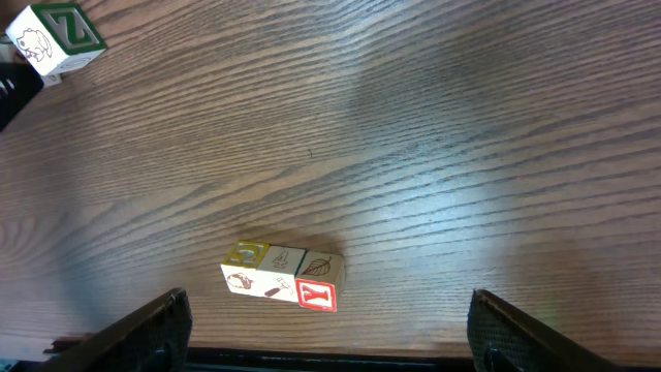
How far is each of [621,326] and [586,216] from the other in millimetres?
96

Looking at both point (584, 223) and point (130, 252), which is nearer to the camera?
point (584, 223)

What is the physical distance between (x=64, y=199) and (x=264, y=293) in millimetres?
221

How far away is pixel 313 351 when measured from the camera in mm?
339

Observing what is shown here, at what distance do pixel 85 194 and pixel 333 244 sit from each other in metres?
0.234

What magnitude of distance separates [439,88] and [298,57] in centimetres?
7.9

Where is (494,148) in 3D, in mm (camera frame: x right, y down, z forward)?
(93, -20, 186)

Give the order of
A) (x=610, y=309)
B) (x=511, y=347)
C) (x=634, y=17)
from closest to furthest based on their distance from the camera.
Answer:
(x=511, y=347) → (x=634, y=17) → (x=610, y=309)

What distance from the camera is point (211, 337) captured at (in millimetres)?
378

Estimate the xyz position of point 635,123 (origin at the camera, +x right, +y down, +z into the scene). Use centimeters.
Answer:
(15.0, -3.0, 16.2)

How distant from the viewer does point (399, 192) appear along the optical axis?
0.711 ft

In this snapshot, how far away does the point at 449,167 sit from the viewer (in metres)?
0.199

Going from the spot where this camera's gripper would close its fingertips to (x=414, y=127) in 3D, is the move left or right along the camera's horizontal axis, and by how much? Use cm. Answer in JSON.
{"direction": "right", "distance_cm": 5.0}

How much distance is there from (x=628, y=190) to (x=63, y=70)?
13.60 inches

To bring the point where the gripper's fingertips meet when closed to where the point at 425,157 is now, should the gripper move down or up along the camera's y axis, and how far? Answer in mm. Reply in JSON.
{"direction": "up", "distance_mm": 51}

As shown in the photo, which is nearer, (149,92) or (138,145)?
(149,92)

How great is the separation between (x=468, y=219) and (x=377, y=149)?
74 mm

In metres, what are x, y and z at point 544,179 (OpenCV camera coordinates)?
(0.123, -0.003, 0.188)

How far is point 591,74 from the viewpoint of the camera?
15.7cm

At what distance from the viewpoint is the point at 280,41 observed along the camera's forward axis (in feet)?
0.614

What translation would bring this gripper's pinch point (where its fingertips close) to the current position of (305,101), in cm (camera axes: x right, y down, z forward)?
(-1.3, -8.5, 10.7)

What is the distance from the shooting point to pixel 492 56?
16.4 centimetres

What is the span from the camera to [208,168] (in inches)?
9.80

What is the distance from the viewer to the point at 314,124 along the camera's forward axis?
20.8 centimetres

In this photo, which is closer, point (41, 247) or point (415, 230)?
point (415, 230)

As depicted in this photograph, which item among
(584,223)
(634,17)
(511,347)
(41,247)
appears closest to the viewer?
(511,347)

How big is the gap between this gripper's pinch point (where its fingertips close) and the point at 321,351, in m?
0.274
